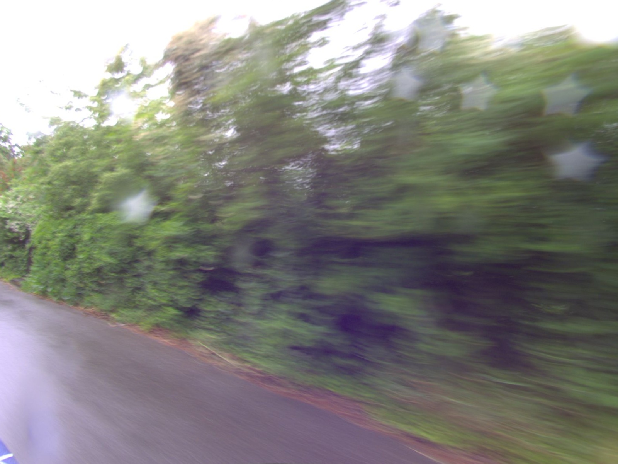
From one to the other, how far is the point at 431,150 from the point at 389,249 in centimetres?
86

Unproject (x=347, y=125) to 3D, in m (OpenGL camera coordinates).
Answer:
(0.26, 0.72, -2.70)

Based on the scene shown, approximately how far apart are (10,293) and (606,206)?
11.7m

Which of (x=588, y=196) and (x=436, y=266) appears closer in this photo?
(x=588, y=196)

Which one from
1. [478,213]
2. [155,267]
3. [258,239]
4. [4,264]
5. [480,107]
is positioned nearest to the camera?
[478,213]

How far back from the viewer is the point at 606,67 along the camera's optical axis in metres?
2.11

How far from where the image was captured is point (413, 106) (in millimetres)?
2590

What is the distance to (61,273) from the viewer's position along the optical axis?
8172mm

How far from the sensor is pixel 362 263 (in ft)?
12.0

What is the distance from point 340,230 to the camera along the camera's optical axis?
362 cm

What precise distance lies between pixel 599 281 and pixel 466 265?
96cm

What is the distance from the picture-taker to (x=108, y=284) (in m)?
7.13

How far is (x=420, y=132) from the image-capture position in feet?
9.05

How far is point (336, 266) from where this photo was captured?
365cm

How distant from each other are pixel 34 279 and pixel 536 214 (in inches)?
460

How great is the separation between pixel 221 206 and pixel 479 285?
3.58 meters

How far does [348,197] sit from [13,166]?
19382 millimetres

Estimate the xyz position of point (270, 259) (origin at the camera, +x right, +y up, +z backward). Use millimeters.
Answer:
(-514, -345, -4999)

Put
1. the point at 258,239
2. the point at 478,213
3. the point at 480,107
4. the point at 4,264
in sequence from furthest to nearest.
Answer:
the point at 4,264, the point at 258,239, the point at 480,107, the point at 478,213

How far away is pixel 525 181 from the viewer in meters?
2.66

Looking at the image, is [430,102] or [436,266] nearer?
[430,102]

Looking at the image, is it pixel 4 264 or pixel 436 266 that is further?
pixel 4 264

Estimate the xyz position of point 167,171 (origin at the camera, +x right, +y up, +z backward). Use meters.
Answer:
(-2.31, 0.95, -6.11)
